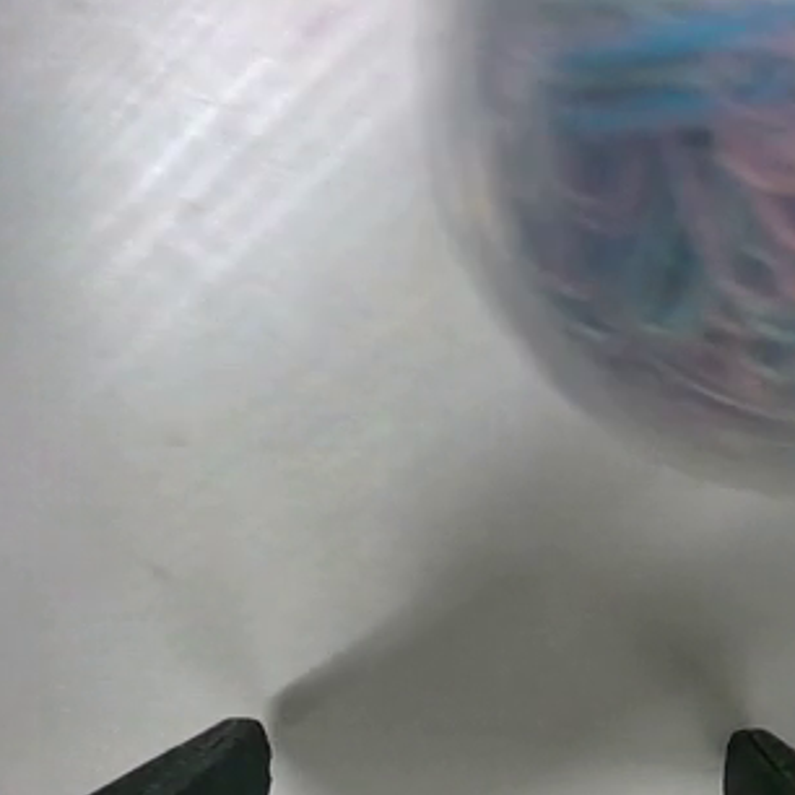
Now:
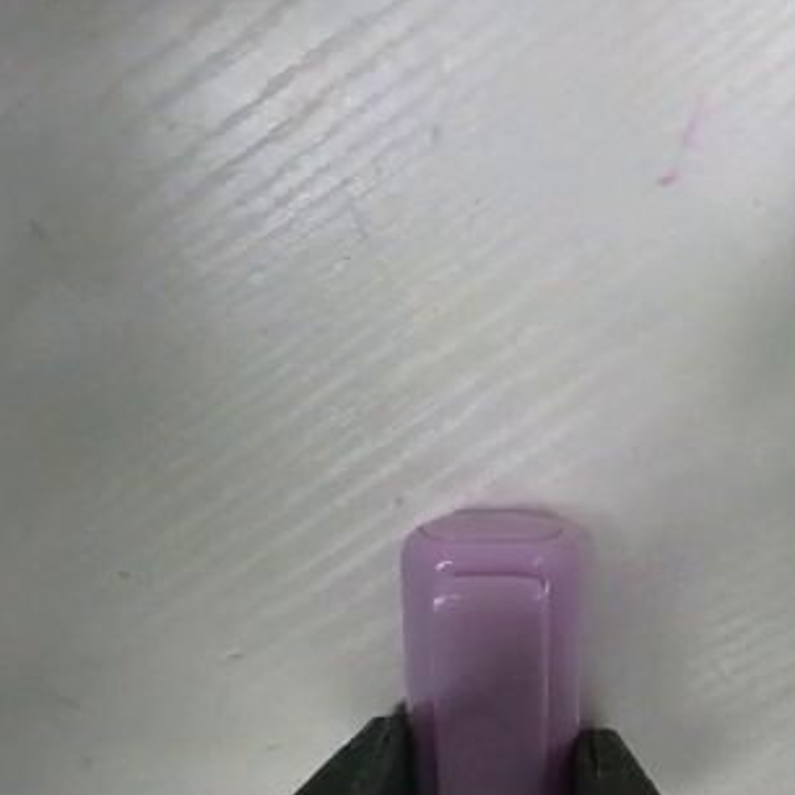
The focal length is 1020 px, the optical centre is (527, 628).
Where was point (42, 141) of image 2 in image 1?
out of view
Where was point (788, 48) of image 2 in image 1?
out of view
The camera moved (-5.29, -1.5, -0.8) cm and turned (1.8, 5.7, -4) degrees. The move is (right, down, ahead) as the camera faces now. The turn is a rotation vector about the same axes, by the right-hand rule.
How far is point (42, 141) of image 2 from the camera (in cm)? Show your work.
Match in image 1: out of view, so can't triangulate
Depth by eye ≈ 12.0 cm
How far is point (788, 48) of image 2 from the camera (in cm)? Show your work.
Match in image 1: out of view, so can't triangulate
Depth by eye ≈ 11.6 cm
